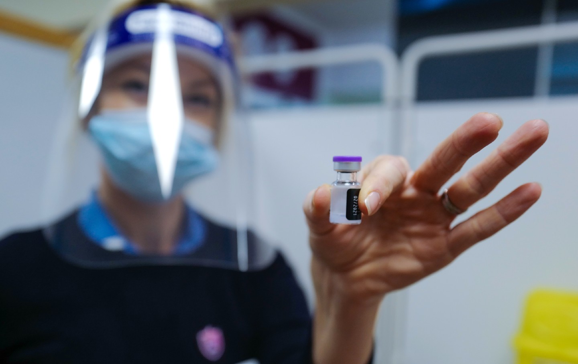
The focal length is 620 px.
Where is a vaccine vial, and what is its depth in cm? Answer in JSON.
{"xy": [345, 191], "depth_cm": 37.9}
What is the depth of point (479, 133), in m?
0.379
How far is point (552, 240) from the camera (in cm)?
42.8
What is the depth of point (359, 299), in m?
0.471
